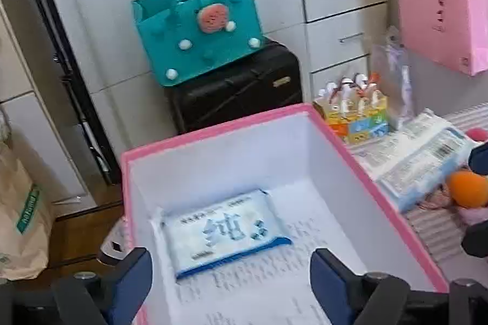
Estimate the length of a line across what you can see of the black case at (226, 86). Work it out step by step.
Physical span ≈ 35.7 cm
Opposite edges: (168, 102), (299, 67)
Apparent span = sqrt((299 - 168)^2 + (102 - 67)^2) = 136 px
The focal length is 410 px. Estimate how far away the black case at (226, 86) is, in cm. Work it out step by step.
Depth = focal length * physical span / apparent span = 410 * 35.7 / 136 = 107.6 cm
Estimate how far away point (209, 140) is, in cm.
42.1
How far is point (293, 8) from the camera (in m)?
1.19
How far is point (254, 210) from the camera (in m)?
0.45
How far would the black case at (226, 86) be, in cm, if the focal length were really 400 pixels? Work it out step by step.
Depth = focal length * physical span / apparent span = 400 * 35.7 / 136 = 105.0 cm
